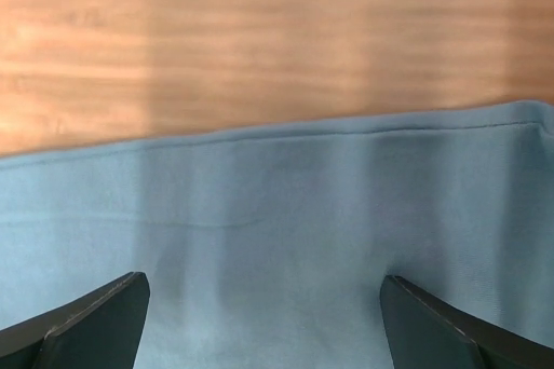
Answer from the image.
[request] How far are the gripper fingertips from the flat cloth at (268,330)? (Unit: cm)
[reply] It measures 2.4cm.
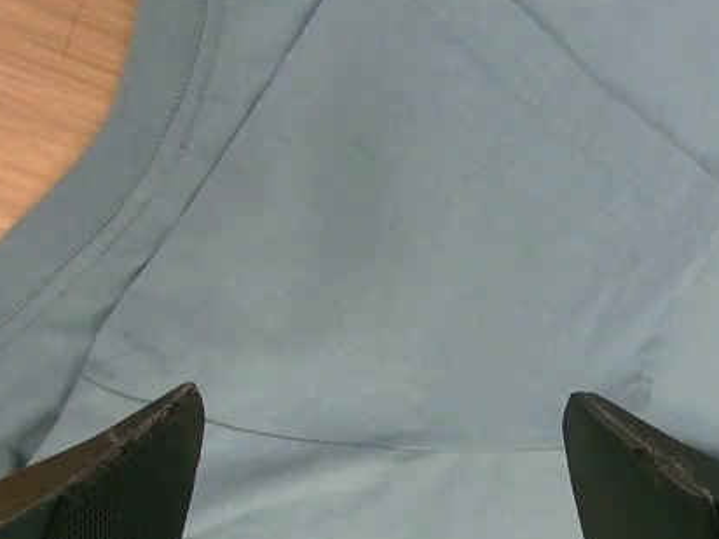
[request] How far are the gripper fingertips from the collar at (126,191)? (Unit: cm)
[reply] It measures 14.9cm.
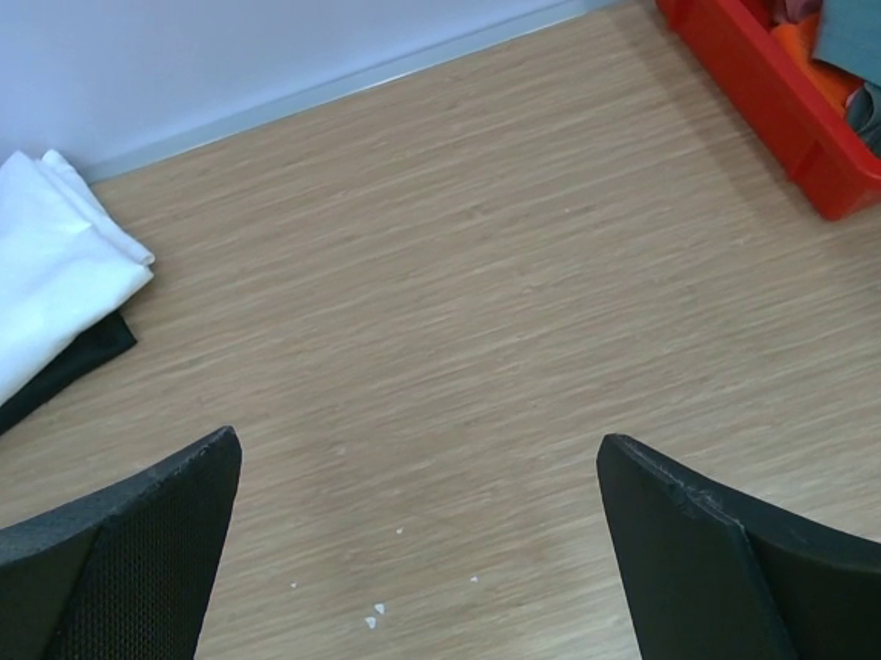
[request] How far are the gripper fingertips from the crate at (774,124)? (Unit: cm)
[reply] It measures 43.2cm.
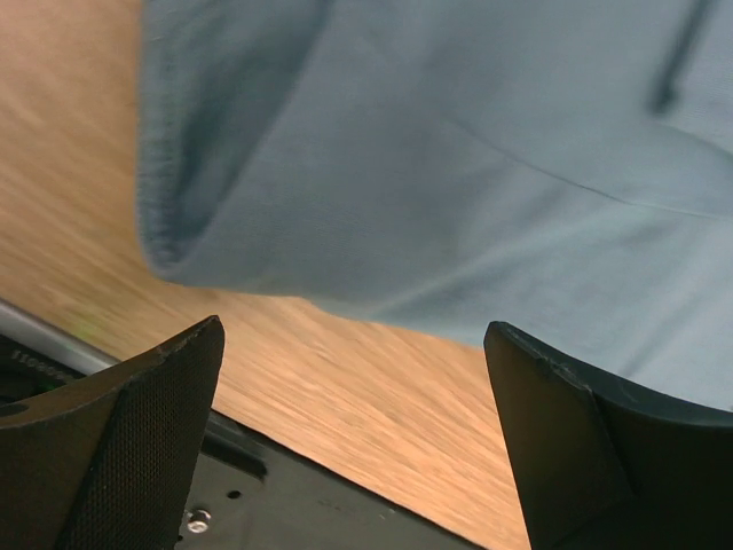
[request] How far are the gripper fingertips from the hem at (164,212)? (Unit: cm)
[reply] It measures 7.2cm.
